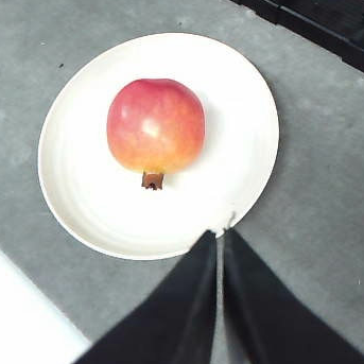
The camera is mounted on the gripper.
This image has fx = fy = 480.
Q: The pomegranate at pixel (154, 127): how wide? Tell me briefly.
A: 7.8 cm
